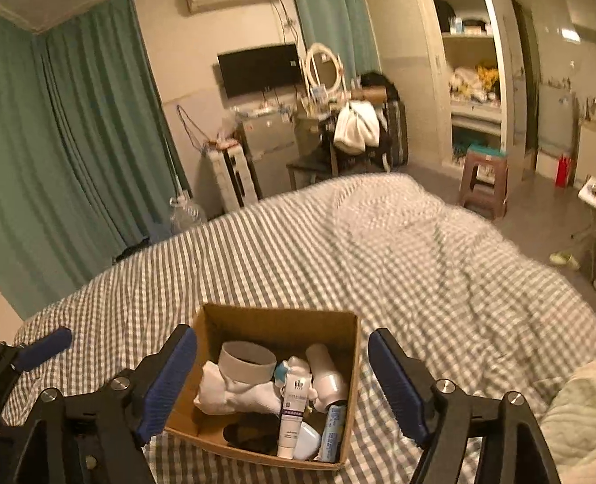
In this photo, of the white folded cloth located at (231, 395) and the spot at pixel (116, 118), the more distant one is the spot at pixel (116, 118).
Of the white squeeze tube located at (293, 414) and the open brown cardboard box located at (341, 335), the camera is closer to the white squeeze tube.
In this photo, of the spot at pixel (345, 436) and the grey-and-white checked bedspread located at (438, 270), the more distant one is the grey-and-white checked bedspread located at (438, 270).
